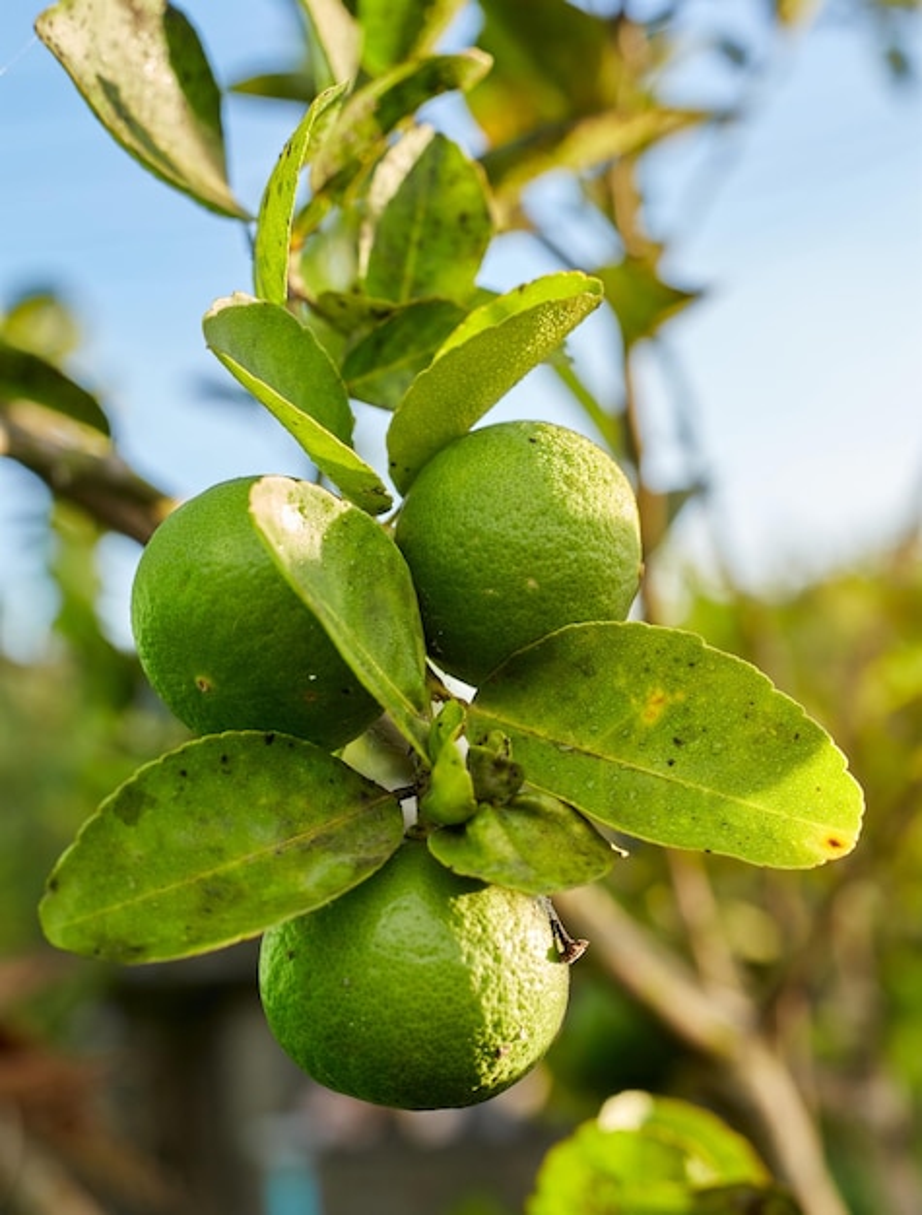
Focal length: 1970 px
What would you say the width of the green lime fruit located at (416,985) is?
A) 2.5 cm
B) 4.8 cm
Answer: B
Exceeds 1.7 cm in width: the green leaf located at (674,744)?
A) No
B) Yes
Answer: B
